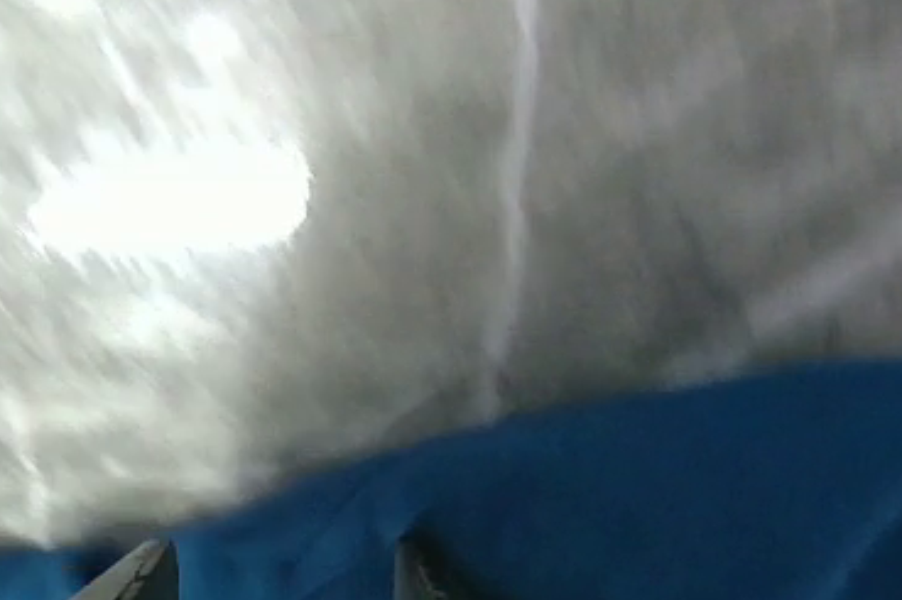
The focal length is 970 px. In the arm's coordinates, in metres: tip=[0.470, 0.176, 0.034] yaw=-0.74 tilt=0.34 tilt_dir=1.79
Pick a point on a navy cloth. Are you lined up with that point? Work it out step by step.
Navy cloth: at (817, 544)
Where the gripper would land: (292, 540)
Offset right in the picture ~ 0.071 m
Offset up in the picture ~ 0.022 m
Picture right, in the arm's axes = (cos(yaw), sin(yaw)) = (cos(-0.74), sin(-0.74)) = (0.738, -0.674)
Picture up, in the arm's axes = (-sin(yaw), cos(yaw)) = (0.674, 0.738)
Move = offset right * picture right + offset up * picture up = 0.071 * (0.738, -0.674) + 0.022 * (0.674, 0.738) = (0.067, -0.032) m
Goal = tip + move = (0.470, 0.176) + (0.067, -0.032) = (0.537, 0.144) m
Distance to move = sqrt(0.067**2 + (-0.032)**2) = 0.074 m
Lined up (within 0.02 m)? 0.074 >= 0.02, so no
